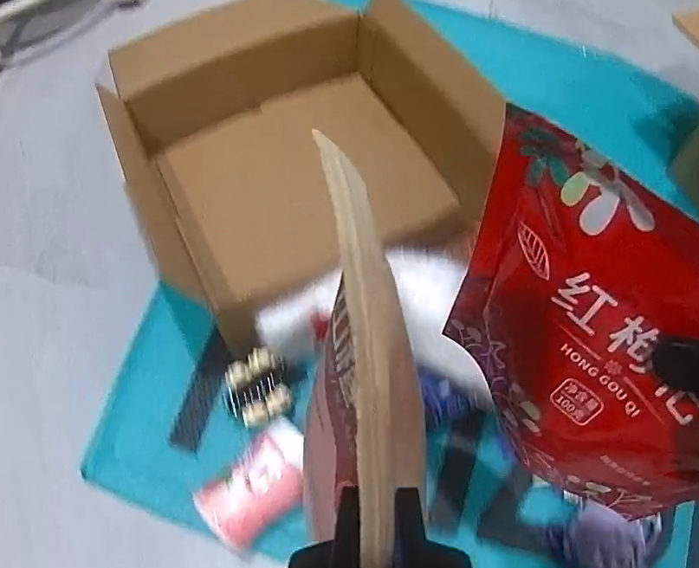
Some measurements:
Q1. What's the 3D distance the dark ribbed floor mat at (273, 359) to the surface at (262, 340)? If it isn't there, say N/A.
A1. N/A

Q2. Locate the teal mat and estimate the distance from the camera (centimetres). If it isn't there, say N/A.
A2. (569, 74), 54.9 cm

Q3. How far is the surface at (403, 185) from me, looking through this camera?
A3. Roughly 45.9 cm.

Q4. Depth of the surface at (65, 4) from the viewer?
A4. Roughly 61.3 cm.

